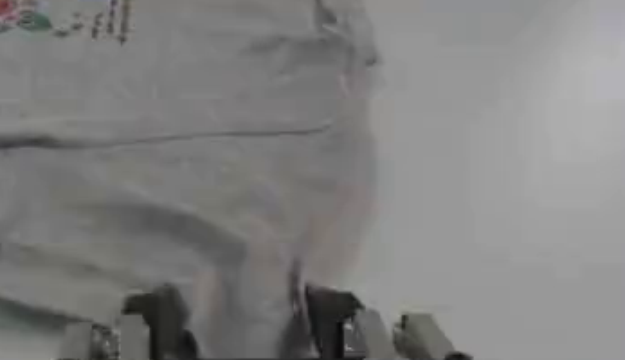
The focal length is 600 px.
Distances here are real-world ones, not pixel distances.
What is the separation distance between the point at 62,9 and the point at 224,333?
31.2 cm

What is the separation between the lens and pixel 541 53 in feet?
1.495

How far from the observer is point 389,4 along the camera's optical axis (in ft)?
1.631

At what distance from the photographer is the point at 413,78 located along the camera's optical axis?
403mm

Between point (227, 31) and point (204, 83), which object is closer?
point (204, 83)

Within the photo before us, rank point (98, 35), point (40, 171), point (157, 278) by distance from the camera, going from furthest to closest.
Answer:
point (98, 35), point (40, 171), point (157, 278)

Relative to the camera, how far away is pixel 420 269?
0.266 metres

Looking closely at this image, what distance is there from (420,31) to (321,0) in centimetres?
8.2

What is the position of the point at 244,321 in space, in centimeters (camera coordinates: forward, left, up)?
(22.7, 2.7, -5.4)

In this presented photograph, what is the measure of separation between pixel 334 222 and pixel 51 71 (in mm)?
204

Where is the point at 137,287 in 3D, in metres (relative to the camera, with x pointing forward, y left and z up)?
(0.230, 0.070, -0.043)

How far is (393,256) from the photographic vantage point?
0.270 m

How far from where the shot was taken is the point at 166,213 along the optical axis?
267 millimetres

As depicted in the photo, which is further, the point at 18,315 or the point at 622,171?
the point at 622,171

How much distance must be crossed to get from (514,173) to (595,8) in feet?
0.939

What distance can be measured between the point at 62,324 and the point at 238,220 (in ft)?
0.293

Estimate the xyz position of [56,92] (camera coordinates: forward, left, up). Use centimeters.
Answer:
(33.3, 15.0, 5.1)

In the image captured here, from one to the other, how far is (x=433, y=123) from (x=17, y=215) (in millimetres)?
234

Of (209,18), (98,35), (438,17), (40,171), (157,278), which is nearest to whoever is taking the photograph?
(157,278)

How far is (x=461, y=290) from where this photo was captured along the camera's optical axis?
0.851 ft

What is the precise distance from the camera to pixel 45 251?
23.6cm

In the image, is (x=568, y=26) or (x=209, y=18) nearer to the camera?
(x=209, y=18)

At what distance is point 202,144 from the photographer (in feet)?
1.020
